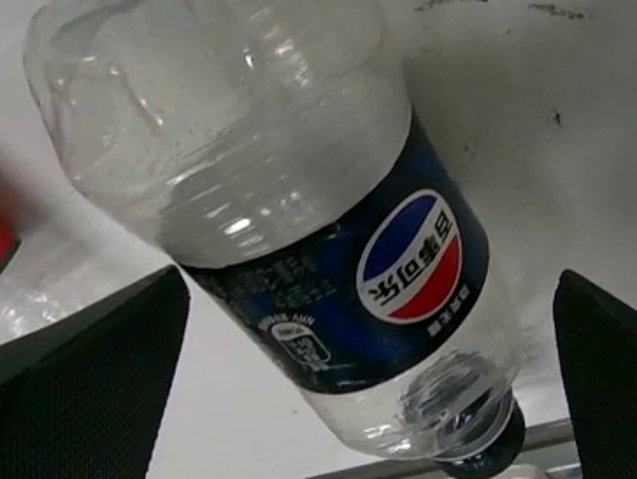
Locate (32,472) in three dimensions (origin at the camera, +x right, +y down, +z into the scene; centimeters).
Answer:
(-3.7, 3.0, 9.5)

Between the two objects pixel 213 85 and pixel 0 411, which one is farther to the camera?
pixel 213 85

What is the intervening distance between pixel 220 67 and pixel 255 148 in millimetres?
14

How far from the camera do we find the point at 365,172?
0.380 feet

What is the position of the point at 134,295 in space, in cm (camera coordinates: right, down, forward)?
(-3.4, 1.0, 13.3)

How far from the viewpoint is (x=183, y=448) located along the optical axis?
0.309 metres

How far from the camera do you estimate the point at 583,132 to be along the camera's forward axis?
148mm

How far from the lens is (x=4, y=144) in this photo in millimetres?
201

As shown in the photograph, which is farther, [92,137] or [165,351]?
[165,351]

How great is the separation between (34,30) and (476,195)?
0.112m

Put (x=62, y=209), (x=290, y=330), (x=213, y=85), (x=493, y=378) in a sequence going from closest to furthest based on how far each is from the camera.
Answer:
(x=213, y=85) → (x=290, y=330) → (x=493, y=378) → (x=62, y=209)

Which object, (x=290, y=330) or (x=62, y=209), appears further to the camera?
(x=62, y=209)

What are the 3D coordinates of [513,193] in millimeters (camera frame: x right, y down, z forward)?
(48, -11, 166)

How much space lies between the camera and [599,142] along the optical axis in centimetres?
14.9

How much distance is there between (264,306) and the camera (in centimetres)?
12.8

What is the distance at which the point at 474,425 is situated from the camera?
16.6 cm

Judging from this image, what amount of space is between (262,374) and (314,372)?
0.116m

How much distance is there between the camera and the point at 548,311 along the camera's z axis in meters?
0.192

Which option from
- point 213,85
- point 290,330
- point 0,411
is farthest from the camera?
point 290,330

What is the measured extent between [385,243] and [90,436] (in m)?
0.056

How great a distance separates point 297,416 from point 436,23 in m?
0.173

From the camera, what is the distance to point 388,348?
133mm

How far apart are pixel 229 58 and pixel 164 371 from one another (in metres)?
0.067
